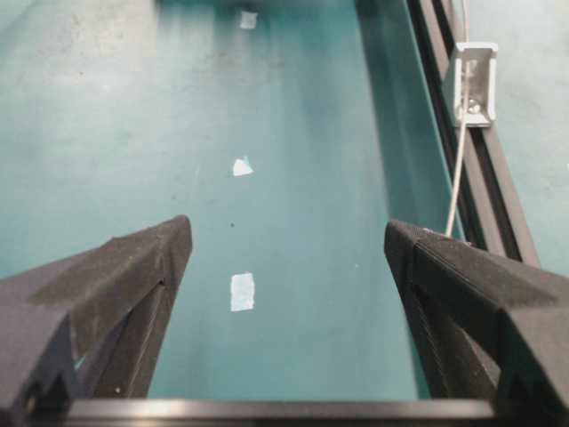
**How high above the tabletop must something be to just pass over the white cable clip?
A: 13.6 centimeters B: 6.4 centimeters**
B: 6.4 centimeters

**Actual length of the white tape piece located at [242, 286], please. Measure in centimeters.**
1.7 centimeters

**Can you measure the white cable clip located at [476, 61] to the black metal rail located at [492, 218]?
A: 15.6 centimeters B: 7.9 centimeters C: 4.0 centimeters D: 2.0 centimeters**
B: 7.9 centimeters

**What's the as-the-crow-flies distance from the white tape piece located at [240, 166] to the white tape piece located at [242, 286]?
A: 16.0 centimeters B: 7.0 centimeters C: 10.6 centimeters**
B: 7.0 centimeters

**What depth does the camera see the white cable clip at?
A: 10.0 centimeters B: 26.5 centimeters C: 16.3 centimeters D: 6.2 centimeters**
B: 26.5 centimeters

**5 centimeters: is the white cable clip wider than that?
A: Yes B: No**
B: No

